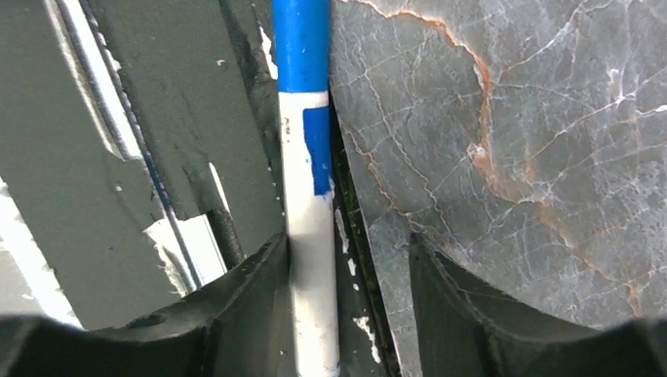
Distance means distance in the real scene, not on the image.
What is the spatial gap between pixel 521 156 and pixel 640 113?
0.127 feet

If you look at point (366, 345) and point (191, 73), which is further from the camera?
point (366, 345)

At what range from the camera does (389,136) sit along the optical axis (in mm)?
140

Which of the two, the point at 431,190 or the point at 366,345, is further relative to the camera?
the point at 366,345

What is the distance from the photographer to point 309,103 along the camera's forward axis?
0.125 meters

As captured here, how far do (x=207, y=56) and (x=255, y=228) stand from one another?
6.0 cm

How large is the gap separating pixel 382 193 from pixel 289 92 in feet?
0.157

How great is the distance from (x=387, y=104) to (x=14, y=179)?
134 mm

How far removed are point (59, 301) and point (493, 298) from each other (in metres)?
0.166

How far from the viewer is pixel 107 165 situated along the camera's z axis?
0.488 feet

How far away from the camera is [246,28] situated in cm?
13.2

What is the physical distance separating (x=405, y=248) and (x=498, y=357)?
0.097 m

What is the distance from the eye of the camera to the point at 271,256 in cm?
11.9

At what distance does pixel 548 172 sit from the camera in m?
0.138

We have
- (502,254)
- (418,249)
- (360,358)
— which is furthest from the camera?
(360,358)

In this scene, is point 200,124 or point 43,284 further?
point 43,284

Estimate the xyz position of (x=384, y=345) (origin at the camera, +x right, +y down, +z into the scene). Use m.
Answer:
(0.021, 0.063, 0.168)

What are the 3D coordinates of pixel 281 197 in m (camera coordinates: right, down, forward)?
(-0.018, 0.003, 0.150)

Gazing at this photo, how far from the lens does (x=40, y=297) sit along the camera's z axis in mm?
170

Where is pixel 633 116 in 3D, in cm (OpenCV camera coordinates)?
(9.6, -2.3, 13.0)

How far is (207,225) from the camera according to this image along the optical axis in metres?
0.155

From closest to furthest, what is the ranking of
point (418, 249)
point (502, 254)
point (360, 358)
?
point (418, 249)
point (502, 254)
point (360, 358)

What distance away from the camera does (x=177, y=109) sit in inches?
5.58
